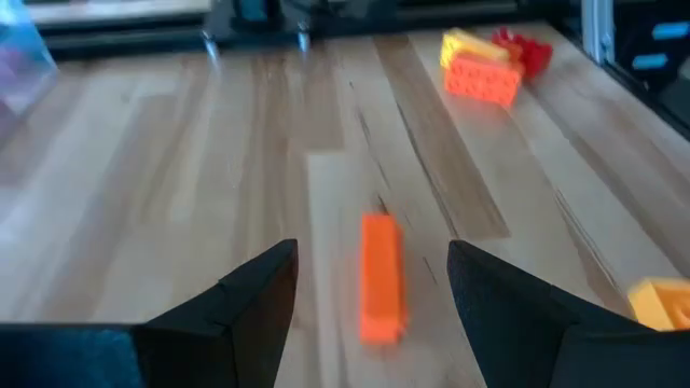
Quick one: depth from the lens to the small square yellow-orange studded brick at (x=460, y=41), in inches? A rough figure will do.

13

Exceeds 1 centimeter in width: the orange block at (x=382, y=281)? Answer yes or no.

yes

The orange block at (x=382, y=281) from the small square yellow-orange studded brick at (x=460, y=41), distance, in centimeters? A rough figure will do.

27

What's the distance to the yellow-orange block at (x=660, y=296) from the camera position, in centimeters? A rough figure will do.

18

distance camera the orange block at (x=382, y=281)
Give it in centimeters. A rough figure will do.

18

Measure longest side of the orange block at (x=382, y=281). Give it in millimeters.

70

